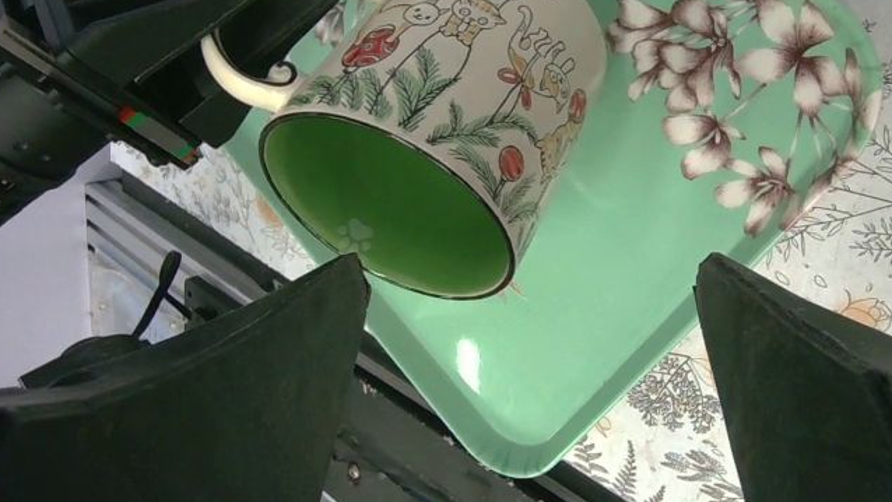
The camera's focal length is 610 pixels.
Pushing the mug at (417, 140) to the green tray at (520, 361) moves it, in depth from the camera, farther
The mug is the target; the vertical direction the green tray at (520, 361) needs to travel in the image is up.
Looking at the gripper, you'd find the mug off to the left in this shot.
